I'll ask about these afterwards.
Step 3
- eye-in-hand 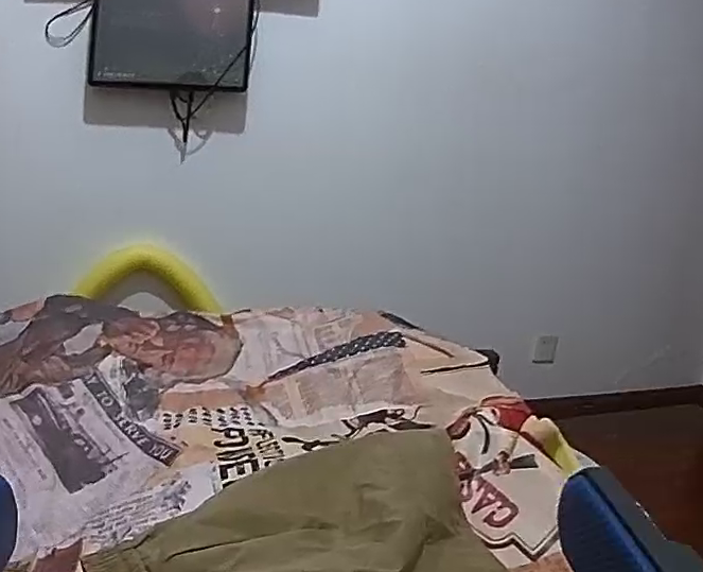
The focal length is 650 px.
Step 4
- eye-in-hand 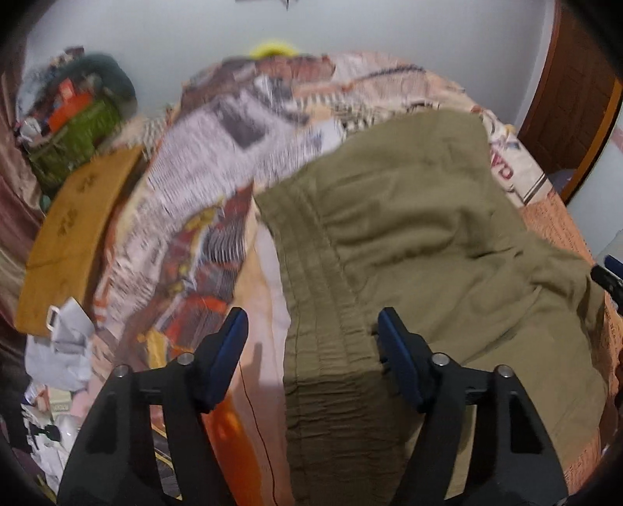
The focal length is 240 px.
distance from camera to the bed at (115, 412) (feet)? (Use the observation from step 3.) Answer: roughly 2.6 feet
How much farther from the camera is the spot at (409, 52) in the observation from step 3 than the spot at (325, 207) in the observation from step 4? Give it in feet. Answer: 4.9 feet
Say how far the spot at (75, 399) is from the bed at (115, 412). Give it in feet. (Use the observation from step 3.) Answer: roughly 0.2 feet
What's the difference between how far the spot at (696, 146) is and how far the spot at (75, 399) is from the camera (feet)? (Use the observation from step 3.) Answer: roughly 4.3 feet
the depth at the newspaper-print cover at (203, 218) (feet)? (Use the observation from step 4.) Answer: roughly 1.0 feet
